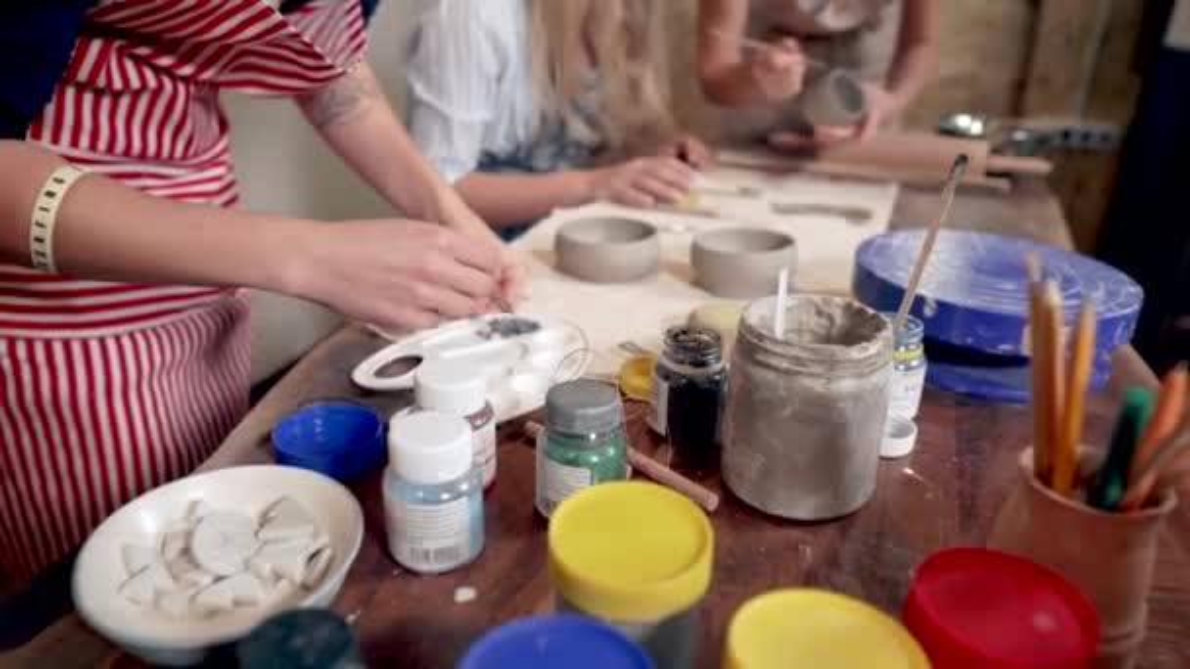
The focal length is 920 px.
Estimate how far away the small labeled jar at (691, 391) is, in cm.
73.5
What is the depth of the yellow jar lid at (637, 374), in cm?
84.0
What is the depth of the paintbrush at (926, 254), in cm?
71.8
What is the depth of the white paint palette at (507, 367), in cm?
87.4
